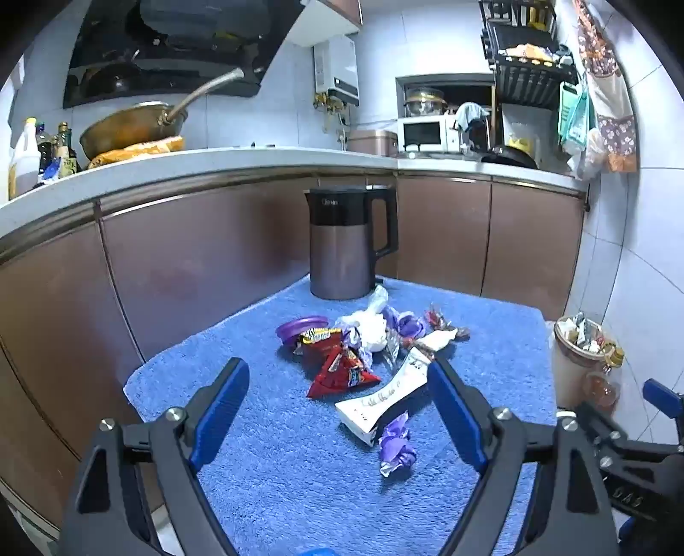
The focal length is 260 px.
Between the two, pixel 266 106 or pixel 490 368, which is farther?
pixel 266 106

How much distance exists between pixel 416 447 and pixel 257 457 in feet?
0.562

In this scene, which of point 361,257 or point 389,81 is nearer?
point 361,257

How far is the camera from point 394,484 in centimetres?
19.6

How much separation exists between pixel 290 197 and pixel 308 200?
104mm

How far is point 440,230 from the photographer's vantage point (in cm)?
113.1

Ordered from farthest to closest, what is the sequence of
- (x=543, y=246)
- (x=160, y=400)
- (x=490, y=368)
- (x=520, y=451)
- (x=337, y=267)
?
(x=543, y=246)
(x=337, y=267)
(x=490, y=368)
(x=160, y=400)
(x=520, y=451)

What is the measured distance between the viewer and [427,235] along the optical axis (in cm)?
117.4

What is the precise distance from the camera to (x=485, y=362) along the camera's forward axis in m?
0.345

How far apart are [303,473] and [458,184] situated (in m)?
1.163

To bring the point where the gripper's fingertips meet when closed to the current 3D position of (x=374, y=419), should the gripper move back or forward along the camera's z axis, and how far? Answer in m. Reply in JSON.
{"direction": "forward", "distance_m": 0.109}

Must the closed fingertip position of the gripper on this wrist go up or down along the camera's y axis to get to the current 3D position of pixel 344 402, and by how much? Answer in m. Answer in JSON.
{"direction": "down", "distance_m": 0.090}

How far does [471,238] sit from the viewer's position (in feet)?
3.476

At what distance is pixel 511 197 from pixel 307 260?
2.921 feet

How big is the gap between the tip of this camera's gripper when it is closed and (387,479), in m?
0.175

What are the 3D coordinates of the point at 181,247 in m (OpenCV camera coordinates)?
(-0.284, -0.072, 0.411)

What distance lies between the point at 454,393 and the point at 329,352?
25.0cm

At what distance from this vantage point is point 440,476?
0.194 meters

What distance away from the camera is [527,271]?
3.122 feet

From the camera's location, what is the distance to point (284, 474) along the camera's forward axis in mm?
213

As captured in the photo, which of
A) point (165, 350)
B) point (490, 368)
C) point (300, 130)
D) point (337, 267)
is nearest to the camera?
point (490, 368)

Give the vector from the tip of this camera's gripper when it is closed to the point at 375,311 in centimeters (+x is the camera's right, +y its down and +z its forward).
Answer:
(6.4, 0.5, 30.4)

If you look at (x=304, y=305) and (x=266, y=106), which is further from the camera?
(x=266, y=106)

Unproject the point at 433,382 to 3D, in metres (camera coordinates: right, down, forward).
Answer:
(0.041, 0.041, 0.103)

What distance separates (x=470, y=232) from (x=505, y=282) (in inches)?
11.15

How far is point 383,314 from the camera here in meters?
0.444

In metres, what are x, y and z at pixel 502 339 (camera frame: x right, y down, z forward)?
(0.288, 0.092, 0.390)
